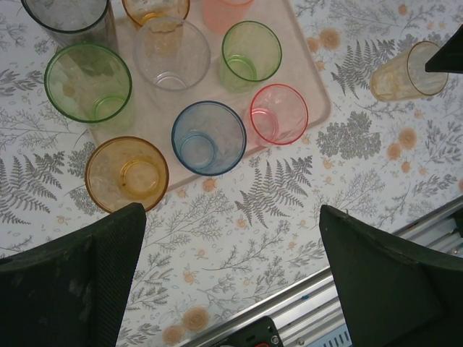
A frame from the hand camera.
Estimate the camera-relative 3D coordinates of the pink translucent plastic tumbler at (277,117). Units: cm. Axes: x right, y down, z forward. (7.9, -9.2, 45.8)
